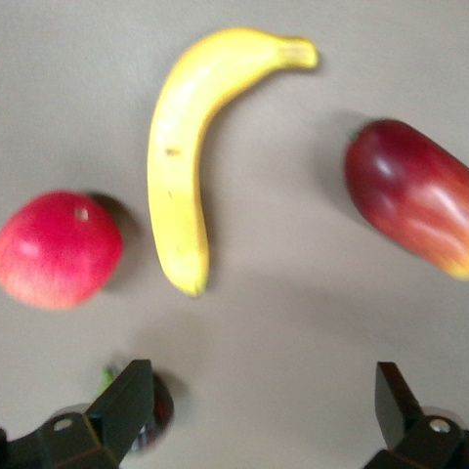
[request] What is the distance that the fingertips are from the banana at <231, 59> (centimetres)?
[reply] approx 18.4 centimetres
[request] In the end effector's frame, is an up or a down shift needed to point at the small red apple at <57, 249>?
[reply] It's up in the gripper's frame.
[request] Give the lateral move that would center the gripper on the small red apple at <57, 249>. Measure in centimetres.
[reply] It's 13.3 centimetres left.
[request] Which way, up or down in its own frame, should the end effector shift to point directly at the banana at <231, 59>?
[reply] The gripper should go up.
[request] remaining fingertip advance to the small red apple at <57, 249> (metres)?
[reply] 0.073 metres.
